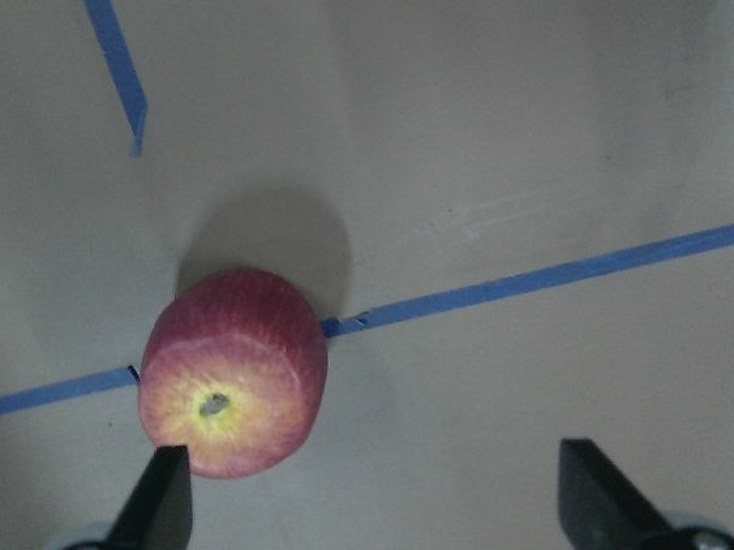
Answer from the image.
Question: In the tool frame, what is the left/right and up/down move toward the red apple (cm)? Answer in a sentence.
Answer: Adjust 4.4 cm to the left and 0.9 cm up.

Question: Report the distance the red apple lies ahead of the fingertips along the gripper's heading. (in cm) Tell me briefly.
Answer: Estimated 5.7 cm.

